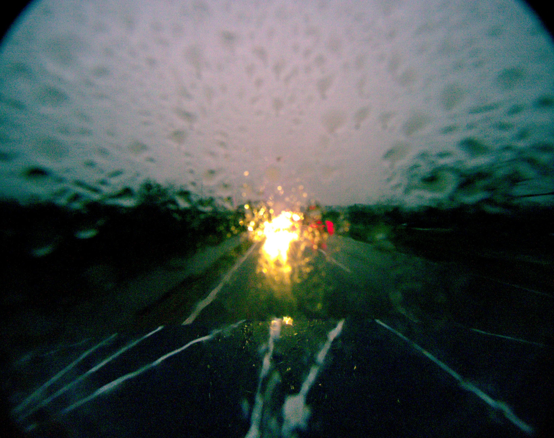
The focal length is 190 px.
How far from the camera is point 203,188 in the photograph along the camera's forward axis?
50.3m

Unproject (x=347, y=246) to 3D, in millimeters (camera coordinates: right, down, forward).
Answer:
(4031, 1458, 11308)

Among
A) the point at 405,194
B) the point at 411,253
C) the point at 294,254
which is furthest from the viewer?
the point at 405,194

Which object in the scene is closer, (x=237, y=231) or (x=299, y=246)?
(x=299, y=246)

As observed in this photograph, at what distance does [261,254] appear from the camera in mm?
9247

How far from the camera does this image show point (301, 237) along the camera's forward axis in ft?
55.1

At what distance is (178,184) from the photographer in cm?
5069

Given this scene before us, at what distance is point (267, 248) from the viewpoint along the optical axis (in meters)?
11.0

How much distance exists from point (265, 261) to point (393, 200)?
2725 inches

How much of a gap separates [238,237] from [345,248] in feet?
38.7

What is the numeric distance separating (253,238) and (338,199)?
1603 cm

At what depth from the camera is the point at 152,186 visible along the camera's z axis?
70.6 metres

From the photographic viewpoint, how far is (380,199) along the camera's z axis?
68410mm

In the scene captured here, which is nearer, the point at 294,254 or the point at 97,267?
the point at 97,267

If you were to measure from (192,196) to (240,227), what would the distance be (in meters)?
32.2

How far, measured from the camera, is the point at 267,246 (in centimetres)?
1185

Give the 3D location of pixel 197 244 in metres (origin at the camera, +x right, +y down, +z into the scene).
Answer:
(-5.94, 1.68, 14.33)

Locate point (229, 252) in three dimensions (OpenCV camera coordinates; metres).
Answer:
(-2.75, 1.79, 10.97)

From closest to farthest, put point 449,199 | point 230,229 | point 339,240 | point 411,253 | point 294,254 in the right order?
point 294,254 < point 411,253 < point 339,240 < point 230,229 < point 449,199

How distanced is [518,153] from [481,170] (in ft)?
35.7

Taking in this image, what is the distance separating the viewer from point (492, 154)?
43.8 ft

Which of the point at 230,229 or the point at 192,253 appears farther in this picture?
the point at 230,229

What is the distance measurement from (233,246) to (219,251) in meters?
2.27
